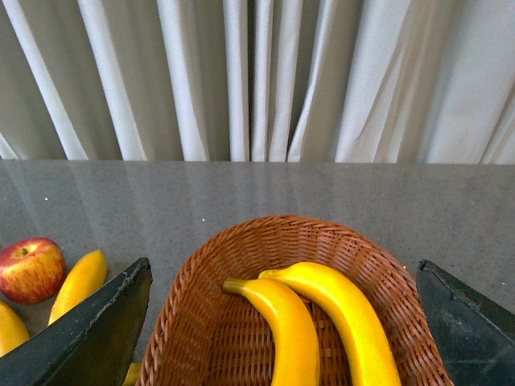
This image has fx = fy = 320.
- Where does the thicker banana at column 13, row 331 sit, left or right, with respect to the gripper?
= left
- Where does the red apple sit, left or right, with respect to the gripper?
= left
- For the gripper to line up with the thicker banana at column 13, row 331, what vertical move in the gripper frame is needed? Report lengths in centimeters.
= down 19.6
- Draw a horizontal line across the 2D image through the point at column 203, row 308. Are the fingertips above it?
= yes
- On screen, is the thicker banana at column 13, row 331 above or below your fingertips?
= below
